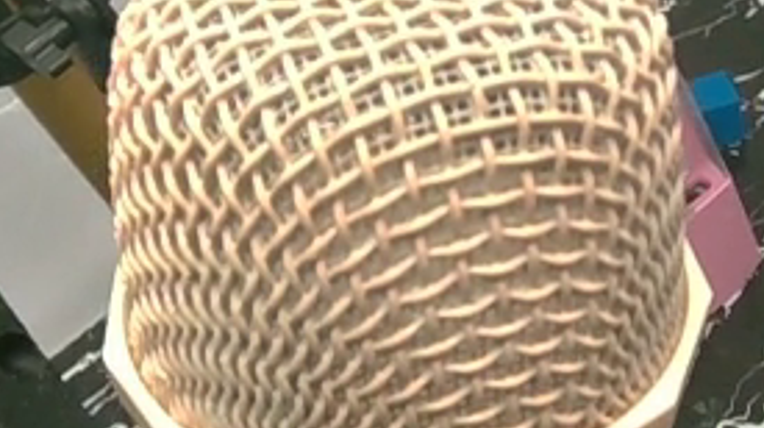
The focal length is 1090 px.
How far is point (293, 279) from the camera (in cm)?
6.5
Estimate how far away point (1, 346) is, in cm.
19.7
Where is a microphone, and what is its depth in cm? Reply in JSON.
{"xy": [407, 323], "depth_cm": 6.5}
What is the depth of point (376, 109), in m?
0.06
